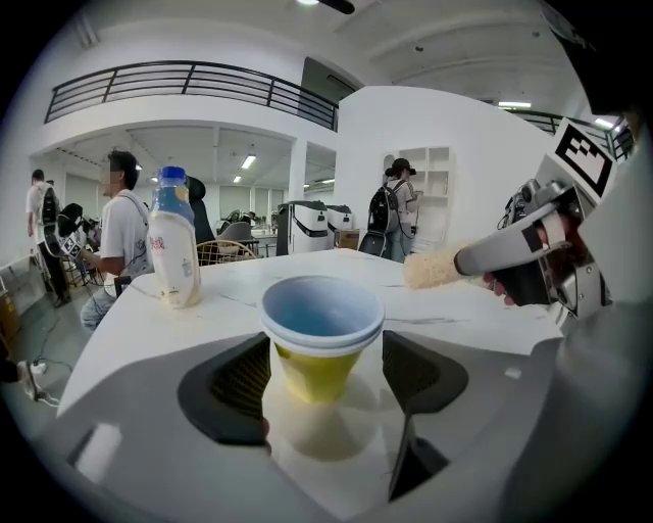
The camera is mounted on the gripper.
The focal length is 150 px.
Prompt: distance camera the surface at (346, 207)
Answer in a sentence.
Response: In camera coordinates, the surface at (346, 207) has a depth of 2.61 m.

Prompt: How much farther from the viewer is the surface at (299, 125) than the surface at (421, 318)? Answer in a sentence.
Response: The extra depth of the surface at (299, 125) over the surface at (421, 318) is 2.14 m.

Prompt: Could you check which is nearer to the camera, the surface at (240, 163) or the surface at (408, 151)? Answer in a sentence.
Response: In the depth comparison of the surface at (240, 163) and the surface at (408, 151), the closer one is the surface at (408, 151).

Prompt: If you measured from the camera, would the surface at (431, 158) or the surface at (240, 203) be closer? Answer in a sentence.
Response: In the comparison between the surface at (431, 158) and the surface at (240, 203), the closer to the camera is the surface at (431, 158).

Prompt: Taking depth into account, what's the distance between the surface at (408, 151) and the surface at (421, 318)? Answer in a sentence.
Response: Taking depth into account, the surface at (408, 151) and the surface at (421, 318) are 2.35 m apart.

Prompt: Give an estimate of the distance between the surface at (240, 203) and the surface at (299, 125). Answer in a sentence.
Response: Measured point to point, the surface at (240, 203) and the surface at (299, 125) are 3.98 m apart.

